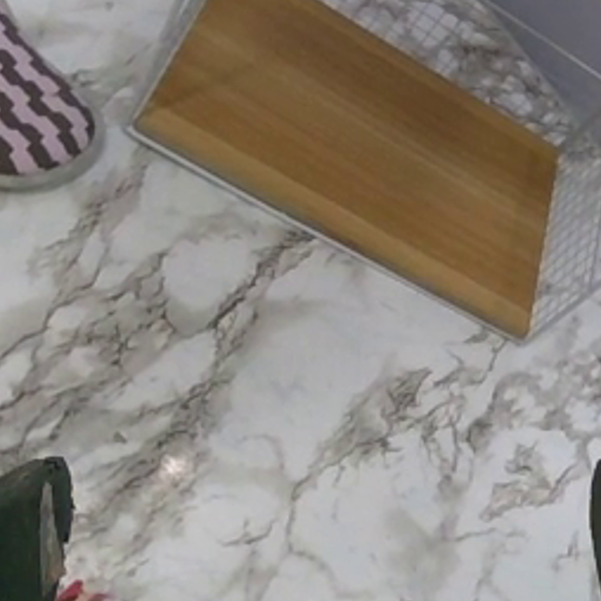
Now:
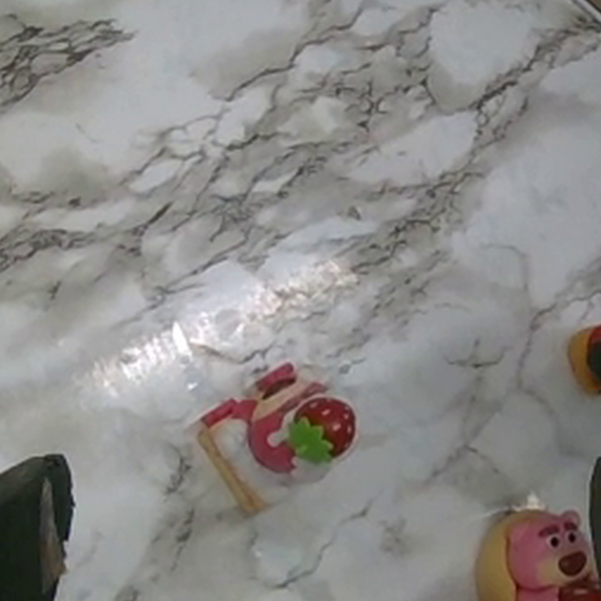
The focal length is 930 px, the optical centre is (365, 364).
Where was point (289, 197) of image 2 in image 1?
[60, 437]
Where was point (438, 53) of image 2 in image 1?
[173, 289]
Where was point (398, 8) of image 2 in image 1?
[132, 260]
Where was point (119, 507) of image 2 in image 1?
out of view
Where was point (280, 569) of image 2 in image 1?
out of view
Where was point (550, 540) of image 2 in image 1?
out of view
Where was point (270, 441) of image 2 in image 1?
out of view
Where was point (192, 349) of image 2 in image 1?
out of view
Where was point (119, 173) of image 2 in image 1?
out of view
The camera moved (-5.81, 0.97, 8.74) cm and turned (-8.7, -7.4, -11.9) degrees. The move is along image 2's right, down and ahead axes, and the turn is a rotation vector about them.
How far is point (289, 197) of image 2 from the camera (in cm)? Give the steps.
In image 1: (60, 437)
Lens distortion: small
Without the rotation = (60, 437) rotated by (8.7, 7.4, 11.9) degrees = (193, 246)
Disparity in x = 193 - 289 = -96 px
Pixels from centre = 193 - 365 = -172 px
Depth = (focal length × move right - pixels from centre × move ahead) / disparity = (930 × (-5.81) - (-172) × 8.74) / (-96) = (-5403.3 - (-1503.28)) / (-96) = -3900.02 / (-96) = 40.6 cm
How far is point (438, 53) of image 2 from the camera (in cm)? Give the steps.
In image 1: (173, 289)
Lens distortion: small
Without the rotation = (173, 289) rotated by (8.7, 7.4, 11.9) degrees = (326, 121)
Disparity in x = 326 - 438 = -112 px
Pixels from centre = 326 - 365 = -39 px
Depth = (focal length × move right - pixels from centre × move ahead) / disparity = (930 × (-5.81) - (-39) × 8.74) / (-112) = (-5403.3 - (-340.86)) / (-112) = -5062.44 / (-112) = 45.2 cm
